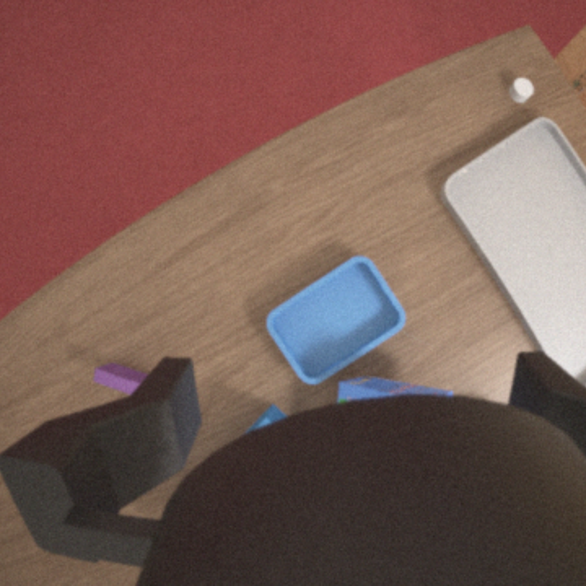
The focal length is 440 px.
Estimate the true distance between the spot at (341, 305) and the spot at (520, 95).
~26 cm
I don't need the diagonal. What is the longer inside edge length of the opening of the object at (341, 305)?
~9 cm
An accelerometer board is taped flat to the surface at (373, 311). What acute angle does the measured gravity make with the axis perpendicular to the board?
~0°
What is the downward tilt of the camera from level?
~85°
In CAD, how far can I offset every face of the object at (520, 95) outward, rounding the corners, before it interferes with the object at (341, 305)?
~22 cm
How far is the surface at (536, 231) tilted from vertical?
~90°
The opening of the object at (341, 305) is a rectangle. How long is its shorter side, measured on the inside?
~6 cm
